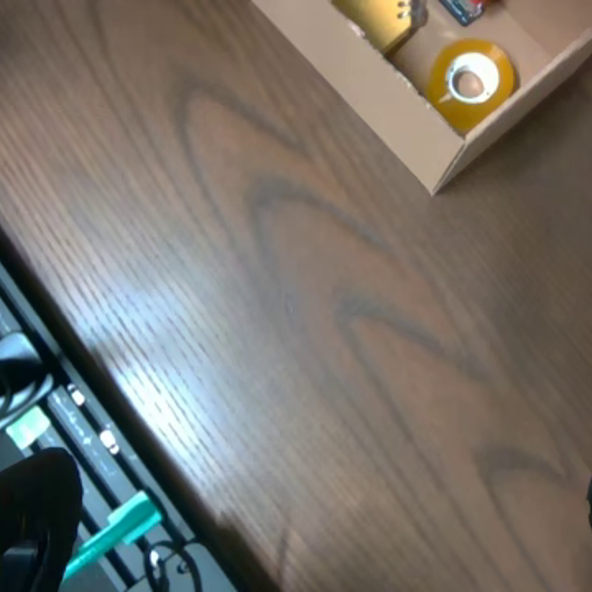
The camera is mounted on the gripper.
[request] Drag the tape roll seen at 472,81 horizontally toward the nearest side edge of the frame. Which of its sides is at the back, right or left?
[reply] left
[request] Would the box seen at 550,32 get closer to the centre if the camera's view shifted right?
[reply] yes
